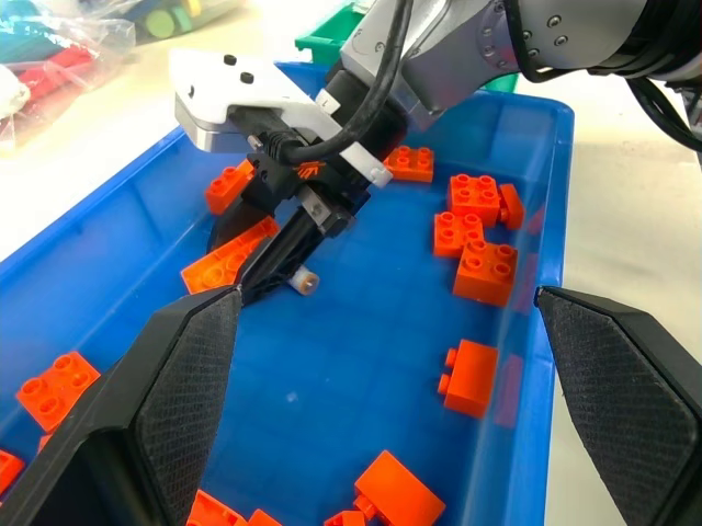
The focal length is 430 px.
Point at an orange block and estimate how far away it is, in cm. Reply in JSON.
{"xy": [466, 389], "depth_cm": 18.6}
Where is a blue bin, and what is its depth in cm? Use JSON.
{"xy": [337, 367], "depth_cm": 21.8}
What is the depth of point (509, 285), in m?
0.222
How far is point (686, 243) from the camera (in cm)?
28.1
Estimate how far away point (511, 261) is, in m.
0.234
